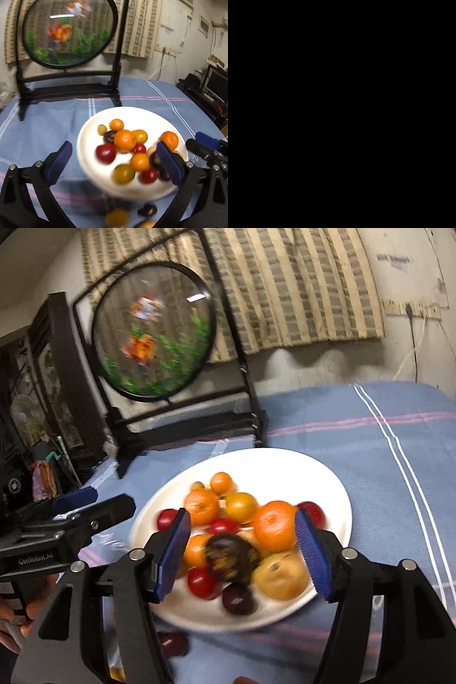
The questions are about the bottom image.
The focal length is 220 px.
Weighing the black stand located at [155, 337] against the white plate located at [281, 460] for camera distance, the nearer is the white plate.
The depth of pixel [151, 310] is 32.0cm.
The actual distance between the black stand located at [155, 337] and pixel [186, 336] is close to 6.3cm.
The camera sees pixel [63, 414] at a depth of 130.9cm.
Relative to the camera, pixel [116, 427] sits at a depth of 48.1cm.
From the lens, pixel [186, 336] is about 34.5cm away.
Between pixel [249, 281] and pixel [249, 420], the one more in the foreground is pixel [249, 420].
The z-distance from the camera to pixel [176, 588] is 18.9cm.
